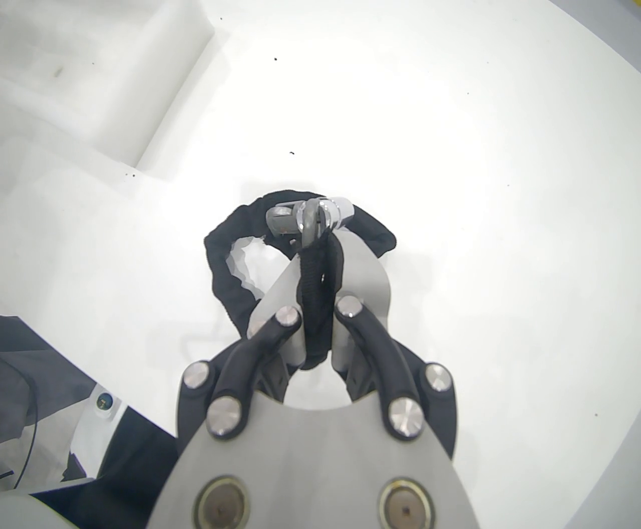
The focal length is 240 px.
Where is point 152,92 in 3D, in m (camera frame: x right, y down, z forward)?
(-0.144, -0.139, 0.193)

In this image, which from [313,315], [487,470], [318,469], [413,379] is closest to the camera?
[318,469]

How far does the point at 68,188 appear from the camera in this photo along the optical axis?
0.217m

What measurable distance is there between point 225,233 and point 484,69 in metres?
0.292

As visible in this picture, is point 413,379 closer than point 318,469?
No

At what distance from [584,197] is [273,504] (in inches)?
13.33

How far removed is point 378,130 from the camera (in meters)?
0.218

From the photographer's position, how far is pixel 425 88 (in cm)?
22.0

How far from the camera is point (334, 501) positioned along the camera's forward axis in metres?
0.045

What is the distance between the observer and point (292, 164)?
0.712ft

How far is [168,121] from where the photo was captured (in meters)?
0.218

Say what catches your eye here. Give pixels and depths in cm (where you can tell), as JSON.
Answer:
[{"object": "lock", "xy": [310, 217], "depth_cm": 10.9}, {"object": "metal cylinder", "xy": [331, 208]}]

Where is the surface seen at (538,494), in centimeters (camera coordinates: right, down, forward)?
(21.0, 23.1, 20.1)

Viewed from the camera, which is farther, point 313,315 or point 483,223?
point 483,223

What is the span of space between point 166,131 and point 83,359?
0.763 ft

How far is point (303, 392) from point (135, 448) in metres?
0.769

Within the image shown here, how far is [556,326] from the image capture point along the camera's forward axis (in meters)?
0.215

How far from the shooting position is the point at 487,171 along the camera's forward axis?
0.219 metres
